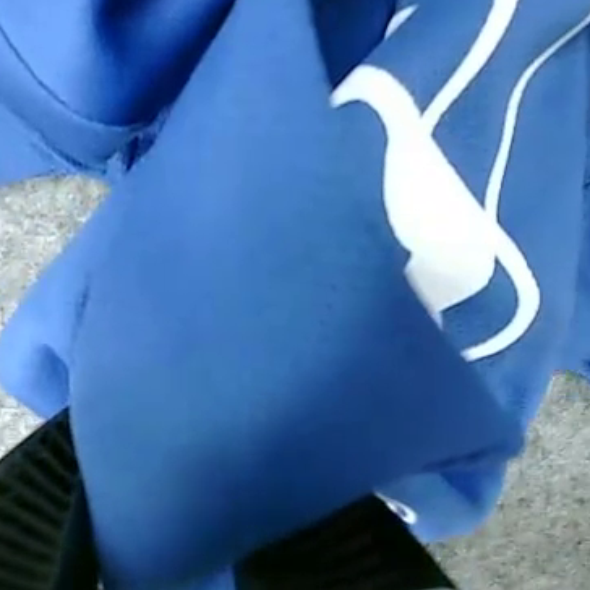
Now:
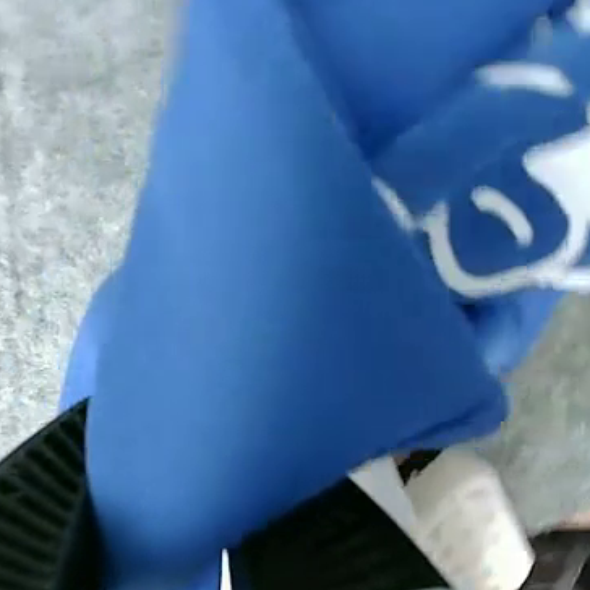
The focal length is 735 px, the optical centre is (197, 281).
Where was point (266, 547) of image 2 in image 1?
on the gripper
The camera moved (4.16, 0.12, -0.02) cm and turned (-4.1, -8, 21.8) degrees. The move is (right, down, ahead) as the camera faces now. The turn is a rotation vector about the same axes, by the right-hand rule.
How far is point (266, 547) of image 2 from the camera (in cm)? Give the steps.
Match in image 1: it moves with the camera, so can't triangulate
Depth ≈ 9.1 cm
